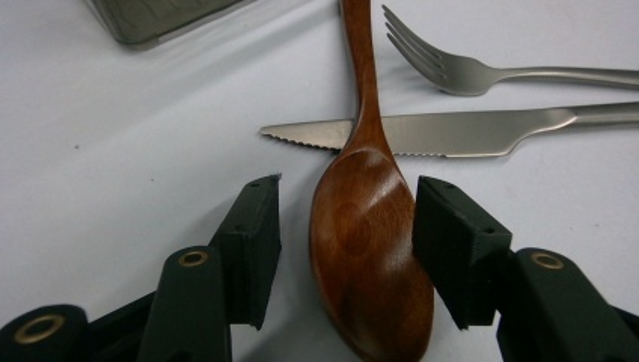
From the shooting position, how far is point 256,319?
0.232 feet

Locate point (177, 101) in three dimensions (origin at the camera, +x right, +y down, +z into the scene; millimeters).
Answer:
(-57, -32, 130)

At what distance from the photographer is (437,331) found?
9.7cm

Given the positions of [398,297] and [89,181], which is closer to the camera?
[398,297]

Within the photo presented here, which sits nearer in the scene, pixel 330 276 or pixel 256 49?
pixel 330 276

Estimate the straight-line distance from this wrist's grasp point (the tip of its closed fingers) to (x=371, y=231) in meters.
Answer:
0.02

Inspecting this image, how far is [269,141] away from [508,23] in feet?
0.46

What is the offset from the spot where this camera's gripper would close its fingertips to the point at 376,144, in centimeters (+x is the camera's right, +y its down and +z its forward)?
(1.0, -2.0, 0.0)

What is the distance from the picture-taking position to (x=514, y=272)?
6.2cm

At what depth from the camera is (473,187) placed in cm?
12.5

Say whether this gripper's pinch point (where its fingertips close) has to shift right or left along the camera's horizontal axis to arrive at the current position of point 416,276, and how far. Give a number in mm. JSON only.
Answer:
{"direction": "right", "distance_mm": 17}

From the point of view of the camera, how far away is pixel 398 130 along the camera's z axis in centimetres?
13.2

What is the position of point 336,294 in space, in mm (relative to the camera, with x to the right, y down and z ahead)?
(5, 30, 86)

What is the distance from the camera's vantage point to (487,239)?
6.6 cm

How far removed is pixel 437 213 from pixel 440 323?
0.04 metres

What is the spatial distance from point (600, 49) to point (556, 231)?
11.2 centimetres

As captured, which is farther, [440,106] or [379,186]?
[440,106]

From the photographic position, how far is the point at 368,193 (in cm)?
9.7

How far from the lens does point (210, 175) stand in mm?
118

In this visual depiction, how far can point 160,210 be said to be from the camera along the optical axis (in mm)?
112

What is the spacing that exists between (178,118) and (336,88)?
0.215ft

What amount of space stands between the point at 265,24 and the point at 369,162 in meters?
0.09

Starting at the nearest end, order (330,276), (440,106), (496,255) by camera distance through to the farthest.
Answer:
1. (496,255)
2. (330,276)
3. (440,106)

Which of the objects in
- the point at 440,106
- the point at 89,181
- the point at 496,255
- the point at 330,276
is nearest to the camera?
the point at 496,255

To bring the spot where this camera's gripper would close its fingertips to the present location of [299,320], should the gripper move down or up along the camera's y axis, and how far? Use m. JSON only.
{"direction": "down", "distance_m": 0.036}

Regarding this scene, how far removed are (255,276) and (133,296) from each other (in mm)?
55

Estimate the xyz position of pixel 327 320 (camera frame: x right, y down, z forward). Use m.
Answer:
(0.003, 0.044, 0.103)
